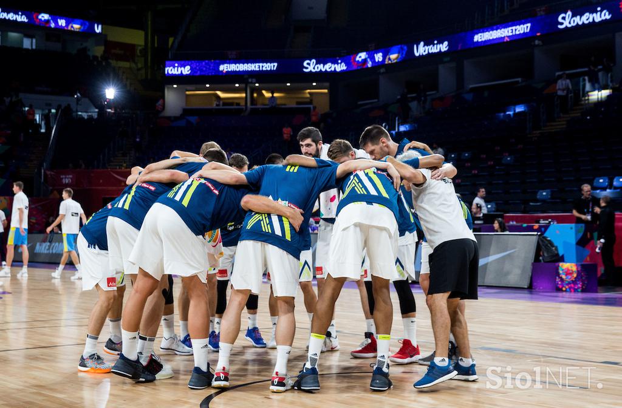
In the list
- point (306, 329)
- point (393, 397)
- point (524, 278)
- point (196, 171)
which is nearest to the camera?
point (393, 397)

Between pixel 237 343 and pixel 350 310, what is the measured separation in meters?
3.10

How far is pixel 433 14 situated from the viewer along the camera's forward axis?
111 ft

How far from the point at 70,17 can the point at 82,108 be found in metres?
6.73

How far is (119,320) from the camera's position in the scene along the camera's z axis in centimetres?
657

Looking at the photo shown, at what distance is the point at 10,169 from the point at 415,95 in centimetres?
1845

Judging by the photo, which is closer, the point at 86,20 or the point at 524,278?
the point at 524,278

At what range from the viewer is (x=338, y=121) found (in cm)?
3269

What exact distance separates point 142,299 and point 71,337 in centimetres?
265

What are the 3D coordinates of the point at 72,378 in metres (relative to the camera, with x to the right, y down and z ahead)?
(-1.88, 1.38, 5.40)

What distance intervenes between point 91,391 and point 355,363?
232 cm

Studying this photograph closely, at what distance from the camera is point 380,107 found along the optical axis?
107 ft

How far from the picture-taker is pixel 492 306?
10297mm

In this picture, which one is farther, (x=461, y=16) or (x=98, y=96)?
(x=98, y=96)

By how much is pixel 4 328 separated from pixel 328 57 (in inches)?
1159

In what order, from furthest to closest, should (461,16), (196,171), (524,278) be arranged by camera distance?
(461,16), (524,278), (196,171)

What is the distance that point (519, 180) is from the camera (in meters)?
20.8

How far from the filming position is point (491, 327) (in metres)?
8.14

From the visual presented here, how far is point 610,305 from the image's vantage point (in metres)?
10.5

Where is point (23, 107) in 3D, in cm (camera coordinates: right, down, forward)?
(-1468, -495, 3488)

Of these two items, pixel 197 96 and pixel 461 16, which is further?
pixel 197 96

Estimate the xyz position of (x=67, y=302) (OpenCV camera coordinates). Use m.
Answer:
(-3.93, 1.58, 11.01)

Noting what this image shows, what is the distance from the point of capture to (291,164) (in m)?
5.30
